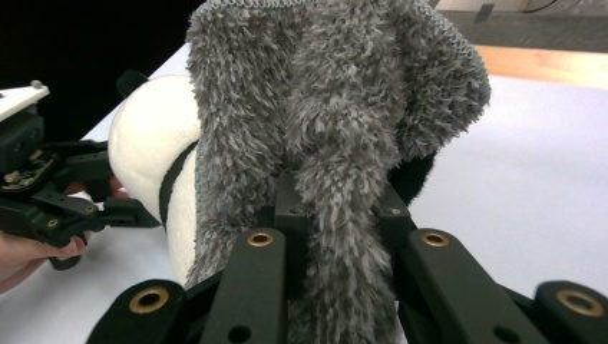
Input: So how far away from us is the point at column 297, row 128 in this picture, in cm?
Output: 9.0 cm
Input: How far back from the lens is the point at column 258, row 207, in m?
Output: 0.097 m
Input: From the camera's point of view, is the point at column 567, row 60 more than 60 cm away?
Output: no
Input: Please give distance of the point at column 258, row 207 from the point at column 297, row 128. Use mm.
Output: 27 mm
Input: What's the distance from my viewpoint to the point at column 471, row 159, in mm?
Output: 250 mm
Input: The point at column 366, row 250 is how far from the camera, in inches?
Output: 2.9 in
